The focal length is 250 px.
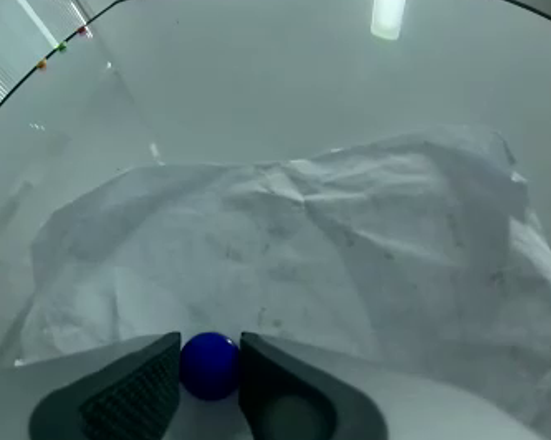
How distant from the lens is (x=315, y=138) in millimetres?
157

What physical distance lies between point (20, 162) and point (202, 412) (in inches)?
12.49

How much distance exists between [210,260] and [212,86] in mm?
155

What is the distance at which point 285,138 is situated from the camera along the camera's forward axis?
159mm

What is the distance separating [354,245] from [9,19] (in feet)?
5.661

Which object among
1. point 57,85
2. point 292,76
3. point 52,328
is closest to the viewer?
point 52,328

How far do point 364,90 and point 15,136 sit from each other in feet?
1.408

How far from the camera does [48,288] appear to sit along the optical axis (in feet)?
0.392

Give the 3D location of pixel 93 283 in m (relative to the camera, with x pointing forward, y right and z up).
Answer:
(0.120, -0.106, -0.040)

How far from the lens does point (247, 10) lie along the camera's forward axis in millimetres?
273

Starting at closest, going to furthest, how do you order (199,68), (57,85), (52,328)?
(52,328) → (199,68) → (57,85)

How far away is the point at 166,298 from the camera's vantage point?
117 millimetres

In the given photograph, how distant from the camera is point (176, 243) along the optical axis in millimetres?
130

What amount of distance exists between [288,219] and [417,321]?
0.249 feet

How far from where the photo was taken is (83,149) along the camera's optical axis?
0.179 metres

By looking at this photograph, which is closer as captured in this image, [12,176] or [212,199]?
[212,199]

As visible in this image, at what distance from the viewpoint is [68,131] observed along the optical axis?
19.8 centimetres

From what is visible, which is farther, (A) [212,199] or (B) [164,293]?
(A) [212,199]

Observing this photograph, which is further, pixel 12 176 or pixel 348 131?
pixel 12 176

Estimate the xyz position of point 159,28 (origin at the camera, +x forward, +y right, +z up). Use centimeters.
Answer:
(28.9, -15.8, 29.1)

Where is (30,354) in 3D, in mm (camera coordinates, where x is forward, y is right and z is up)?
(99, -150, -92)

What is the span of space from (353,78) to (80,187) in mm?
235

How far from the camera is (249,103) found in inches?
7.07
